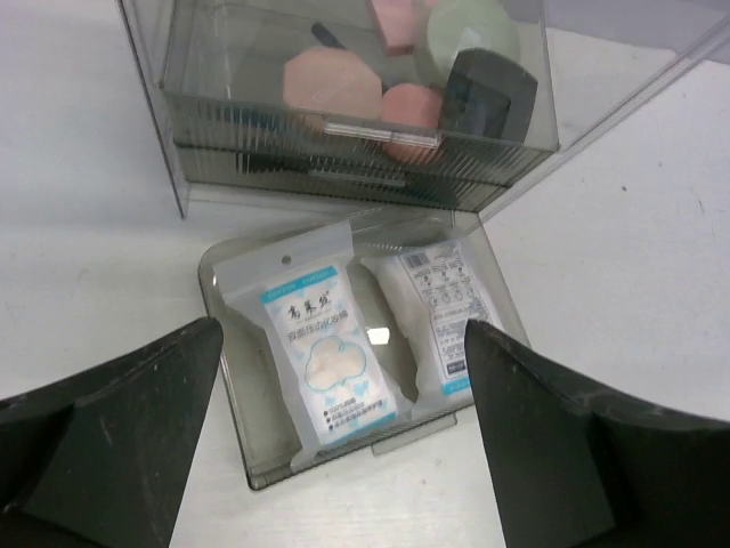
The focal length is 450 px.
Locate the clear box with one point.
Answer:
(341, 148)

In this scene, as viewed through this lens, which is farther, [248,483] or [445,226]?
[445,226]

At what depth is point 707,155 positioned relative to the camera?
55.3cm

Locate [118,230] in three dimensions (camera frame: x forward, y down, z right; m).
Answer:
(0.356, -0.039, -0.191)

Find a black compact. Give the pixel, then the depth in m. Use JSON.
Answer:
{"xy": [489, 90], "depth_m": 0.277}

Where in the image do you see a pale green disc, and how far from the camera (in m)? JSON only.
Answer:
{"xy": [473, 30], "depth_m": 0.292}

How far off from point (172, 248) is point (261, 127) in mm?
152

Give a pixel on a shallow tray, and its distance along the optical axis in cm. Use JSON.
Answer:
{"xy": [242, 388], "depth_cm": 34.8}

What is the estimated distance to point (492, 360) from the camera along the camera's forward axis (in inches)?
4.70

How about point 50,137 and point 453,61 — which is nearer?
point 453,61

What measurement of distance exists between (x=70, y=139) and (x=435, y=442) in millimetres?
394

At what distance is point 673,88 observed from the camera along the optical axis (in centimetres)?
57.0

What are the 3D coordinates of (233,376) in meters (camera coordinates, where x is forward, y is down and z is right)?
(0.349, 0.076, -0.096)

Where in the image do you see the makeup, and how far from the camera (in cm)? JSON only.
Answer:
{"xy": [341, 85], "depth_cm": 27.4}

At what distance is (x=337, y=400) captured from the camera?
12.55 inches

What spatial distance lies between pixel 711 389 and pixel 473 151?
1.312ft

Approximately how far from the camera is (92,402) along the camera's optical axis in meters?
0.080

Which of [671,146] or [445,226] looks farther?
[671,146]

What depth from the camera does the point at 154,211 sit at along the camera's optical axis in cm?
36.7

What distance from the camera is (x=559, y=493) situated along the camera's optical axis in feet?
0.259

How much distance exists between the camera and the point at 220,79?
0.254 metres

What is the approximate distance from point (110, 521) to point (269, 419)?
269 millimetres
